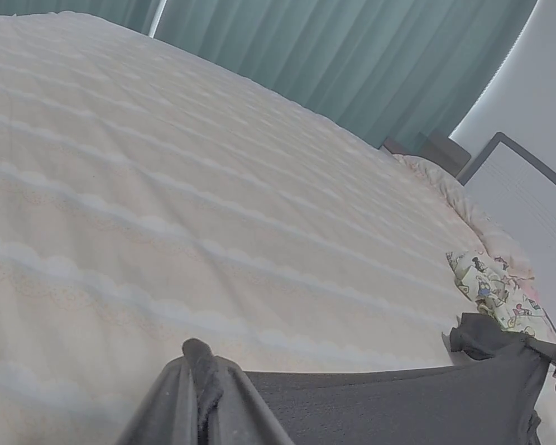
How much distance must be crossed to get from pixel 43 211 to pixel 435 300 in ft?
1.782

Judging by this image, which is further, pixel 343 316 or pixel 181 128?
pixel 181 128

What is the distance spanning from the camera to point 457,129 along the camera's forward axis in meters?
1.745

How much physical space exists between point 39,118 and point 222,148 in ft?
0.842

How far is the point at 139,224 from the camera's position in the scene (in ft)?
0.739

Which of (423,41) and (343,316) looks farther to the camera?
(423,41)

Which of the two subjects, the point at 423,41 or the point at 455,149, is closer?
the point at 423,41

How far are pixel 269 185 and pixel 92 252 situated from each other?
0.280 meters

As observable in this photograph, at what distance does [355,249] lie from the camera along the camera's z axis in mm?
421

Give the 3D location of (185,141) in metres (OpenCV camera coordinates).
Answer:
(-0.126, -0.114, 0.380)

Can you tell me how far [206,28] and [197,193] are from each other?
1.228 m

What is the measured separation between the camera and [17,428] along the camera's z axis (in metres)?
0.082

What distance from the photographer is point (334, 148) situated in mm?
850

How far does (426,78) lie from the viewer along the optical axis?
5.010 ft

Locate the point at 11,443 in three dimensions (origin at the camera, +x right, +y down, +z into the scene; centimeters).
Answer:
(-11.4, 10.7, 7.6)

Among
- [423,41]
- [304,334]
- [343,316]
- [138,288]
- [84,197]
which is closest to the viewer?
[138,288]

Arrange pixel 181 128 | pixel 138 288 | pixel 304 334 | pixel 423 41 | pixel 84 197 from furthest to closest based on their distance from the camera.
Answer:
pixel 423 41 → pixel 181 128 → pixel 304 334 → pixel 84 197 → pixel 138 288

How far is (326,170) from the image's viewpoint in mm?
629

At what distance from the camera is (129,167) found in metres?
0.270

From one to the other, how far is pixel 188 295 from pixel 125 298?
4.9cm

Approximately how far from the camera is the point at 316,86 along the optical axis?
1.447m

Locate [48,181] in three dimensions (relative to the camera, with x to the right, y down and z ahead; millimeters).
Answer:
(-192, -35, 194)

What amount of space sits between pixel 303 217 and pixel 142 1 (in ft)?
4.293
